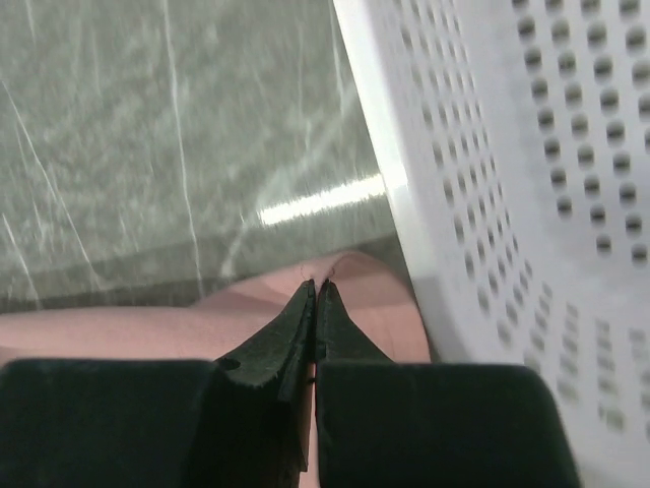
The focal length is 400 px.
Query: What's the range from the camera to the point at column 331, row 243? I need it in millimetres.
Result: I'd estimate 221 millimetres.
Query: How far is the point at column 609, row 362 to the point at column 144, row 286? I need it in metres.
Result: Around 0.296 metres.
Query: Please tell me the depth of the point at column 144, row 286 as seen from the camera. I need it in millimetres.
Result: It's about 307 millimetres away.
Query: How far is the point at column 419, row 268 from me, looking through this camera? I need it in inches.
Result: Somewhere near 4.2 inches.
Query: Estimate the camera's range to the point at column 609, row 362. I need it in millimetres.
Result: Its depth is about 131 millimetres.
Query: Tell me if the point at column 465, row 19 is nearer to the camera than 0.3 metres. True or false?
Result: True.
